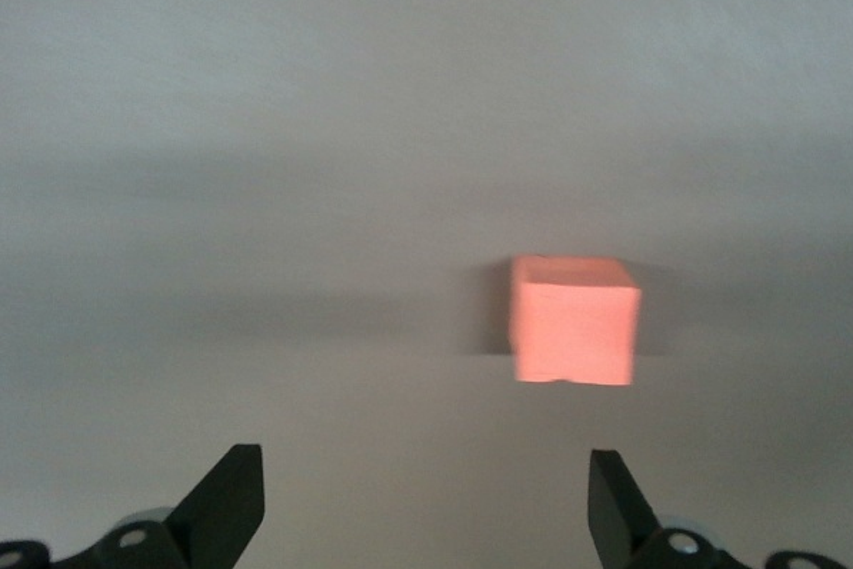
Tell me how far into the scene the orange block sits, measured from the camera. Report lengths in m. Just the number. 0.301
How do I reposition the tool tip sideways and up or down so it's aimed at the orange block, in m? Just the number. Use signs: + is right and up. [0.071, 0.032]
